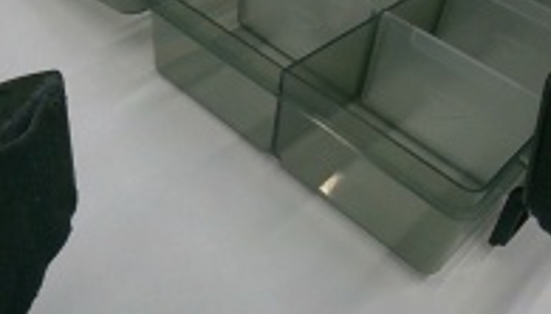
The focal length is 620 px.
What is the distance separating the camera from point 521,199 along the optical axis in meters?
0.179

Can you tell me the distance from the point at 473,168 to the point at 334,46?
0.212 ft

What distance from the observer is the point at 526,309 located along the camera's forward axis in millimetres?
182

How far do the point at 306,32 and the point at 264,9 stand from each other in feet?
0.072

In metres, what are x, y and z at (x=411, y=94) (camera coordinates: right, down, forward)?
(0.047, -0.022, 0.213)

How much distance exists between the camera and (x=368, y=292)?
0.180 meters

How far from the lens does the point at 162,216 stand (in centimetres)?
19.0

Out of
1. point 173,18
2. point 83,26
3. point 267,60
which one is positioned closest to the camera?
point 267,60

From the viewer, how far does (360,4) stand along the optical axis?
21.1 centimetres

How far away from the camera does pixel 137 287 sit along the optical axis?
173mm

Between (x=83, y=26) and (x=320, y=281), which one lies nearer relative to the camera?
(x=320, y=281)

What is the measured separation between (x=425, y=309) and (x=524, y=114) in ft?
0.217

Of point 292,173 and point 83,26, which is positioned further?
point 83,26

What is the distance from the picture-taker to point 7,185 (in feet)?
0.256

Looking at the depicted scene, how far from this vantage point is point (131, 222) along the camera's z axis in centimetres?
18.7

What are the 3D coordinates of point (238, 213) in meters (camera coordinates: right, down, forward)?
(-0.012, 0.018, 0.194)

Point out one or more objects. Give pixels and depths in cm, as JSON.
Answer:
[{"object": "box", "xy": [397, 77], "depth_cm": 21.4}]

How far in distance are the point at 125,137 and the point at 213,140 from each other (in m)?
0.030
